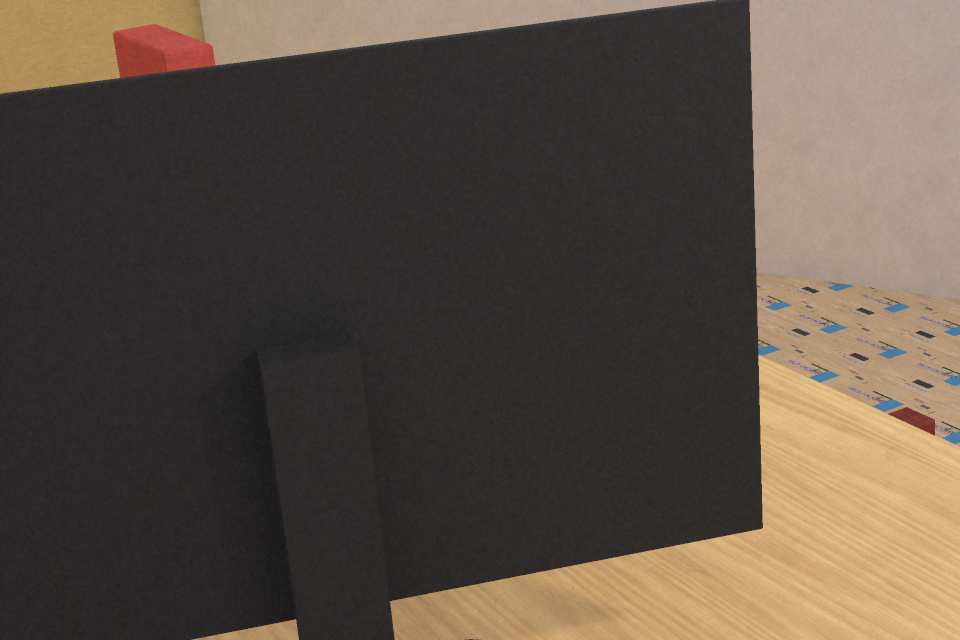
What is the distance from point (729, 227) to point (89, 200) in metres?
0.37

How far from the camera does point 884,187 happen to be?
13.024 feet

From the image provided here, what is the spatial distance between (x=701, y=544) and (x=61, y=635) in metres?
0.50

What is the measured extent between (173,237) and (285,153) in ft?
0.25

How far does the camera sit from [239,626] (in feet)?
3.14

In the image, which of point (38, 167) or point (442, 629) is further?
point (442, 629)

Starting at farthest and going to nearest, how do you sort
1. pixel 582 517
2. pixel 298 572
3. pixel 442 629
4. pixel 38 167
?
pixel 442 629 → pixel 582 517 → pixel 298 572 → pixel 38 167

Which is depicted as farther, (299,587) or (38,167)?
(299,587)

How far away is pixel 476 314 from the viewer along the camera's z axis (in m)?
0.92

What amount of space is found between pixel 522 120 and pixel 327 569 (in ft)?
0.93

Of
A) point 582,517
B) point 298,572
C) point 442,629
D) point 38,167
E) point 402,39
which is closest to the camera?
point 38,167

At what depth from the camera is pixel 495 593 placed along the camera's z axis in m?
1.17

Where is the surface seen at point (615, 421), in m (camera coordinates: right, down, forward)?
(0.082, 0.062, 0.968)

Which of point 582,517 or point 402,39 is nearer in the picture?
point 582,517

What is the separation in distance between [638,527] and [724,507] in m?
0.06

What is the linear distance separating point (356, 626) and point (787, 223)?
335.8cm

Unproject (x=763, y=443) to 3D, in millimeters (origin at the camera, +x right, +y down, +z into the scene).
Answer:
(242, 105, 1361)

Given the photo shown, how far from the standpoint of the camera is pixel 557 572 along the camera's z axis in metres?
1.19

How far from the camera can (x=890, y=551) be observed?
3.862 ft

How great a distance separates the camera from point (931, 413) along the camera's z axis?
337.2 cm

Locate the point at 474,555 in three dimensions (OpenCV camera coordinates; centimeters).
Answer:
(-0.3, 14.4, 97.7)

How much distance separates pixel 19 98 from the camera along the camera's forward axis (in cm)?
82.6

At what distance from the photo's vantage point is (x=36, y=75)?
4.58m
